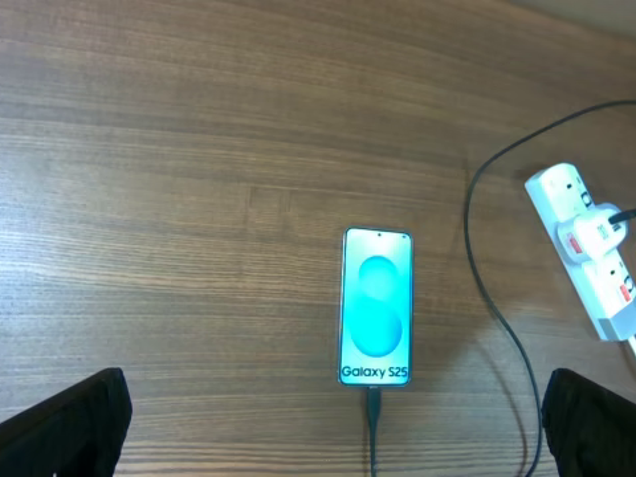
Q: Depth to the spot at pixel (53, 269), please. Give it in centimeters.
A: 35.4 cm.
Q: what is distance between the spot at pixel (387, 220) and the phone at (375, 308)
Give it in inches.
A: 3.5 in.
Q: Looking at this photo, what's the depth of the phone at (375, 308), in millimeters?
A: 406 mm.
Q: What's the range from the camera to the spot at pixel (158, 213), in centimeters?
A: 38.1 cm.
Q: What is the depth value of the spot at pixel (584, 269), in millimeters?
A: 452 mm.
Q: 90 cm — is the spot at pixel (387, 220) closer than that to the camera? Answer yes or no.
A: Yes.
